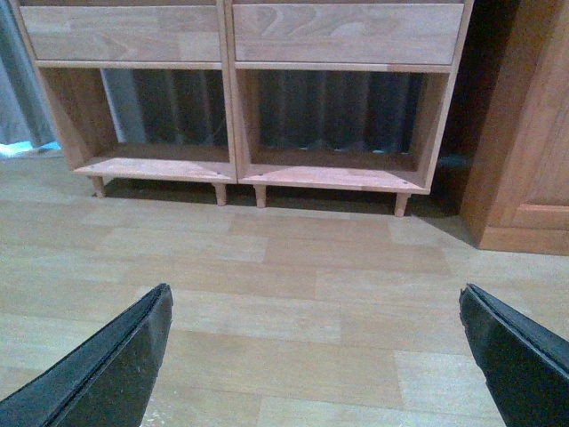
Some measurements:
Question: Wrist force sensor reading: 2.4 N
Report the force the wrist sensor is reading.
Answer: The wrist force sensor reads 2.4 N.

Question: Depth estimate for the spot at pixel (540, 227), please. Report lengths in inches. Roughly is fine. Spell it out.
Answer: Thirty-seven inches

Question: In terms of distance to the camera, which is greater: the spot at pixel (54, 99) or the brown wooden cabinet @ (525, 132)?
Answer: The spot at pixel (54, 99)

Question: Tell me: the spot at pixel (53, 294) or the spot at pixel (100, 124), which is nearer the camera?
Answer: The spot at pixel (53, 294)

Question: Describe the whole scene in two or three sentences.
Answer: A bare floor of pale wooden planks fills most of the view. At the back stand light wooden units with drawers, open shelves and short legs, with dark pleated fabric visible behind them, and a browner wooden piece of furniture is on the right. Two dark gripper fingers reach in from the lower left and lower right.

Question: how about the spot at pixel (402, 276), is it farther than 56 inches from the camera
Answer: No

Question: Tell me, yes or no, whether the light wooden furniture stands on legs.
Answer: Yes, it stands on short wooden legs.

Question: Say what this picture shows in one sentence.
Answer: It shows a room with a light wood floor and wooden furniture along the back, seen between two dark gripper fingers.

